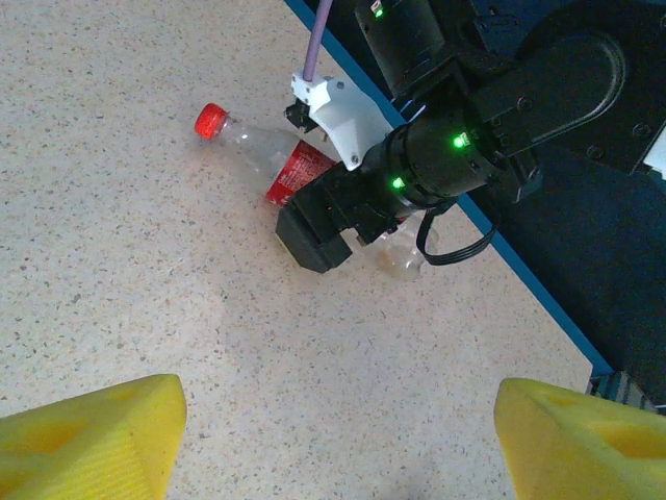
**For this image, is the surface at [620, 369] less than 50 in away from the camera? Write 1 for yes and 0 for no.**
1

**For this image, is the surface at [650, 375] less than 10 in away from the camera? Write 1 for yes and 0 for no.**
0

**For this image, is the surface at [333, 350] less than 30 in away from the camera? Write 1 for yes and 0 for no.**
1

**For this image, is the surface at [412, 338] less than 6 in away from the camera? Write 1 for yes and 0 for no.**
0

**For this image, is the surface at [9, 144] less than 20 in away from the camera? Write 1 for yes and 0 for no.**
1

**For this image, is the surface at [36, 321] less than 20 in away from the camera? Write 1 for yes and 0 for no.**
1

